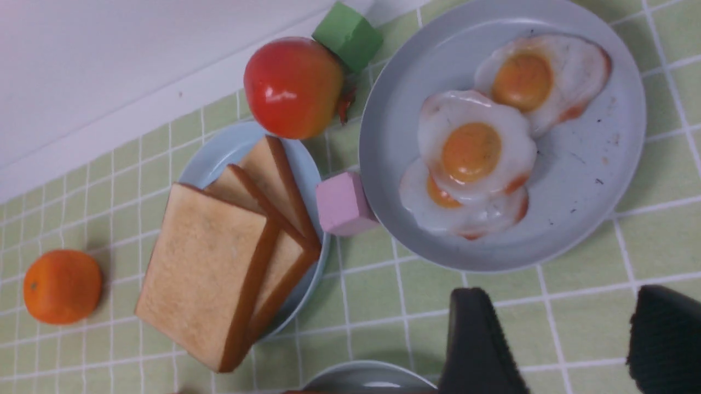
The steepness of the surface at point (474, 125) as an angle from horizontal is 11°.
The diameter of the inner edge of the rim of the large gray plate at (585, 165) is 18 centimeters.
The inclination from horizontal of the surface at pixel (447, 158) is 13°.
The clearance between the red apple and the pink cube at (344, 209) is 4 centimeters.
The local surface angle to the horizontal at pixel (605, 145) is 1°.
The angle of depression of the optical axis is 55°.
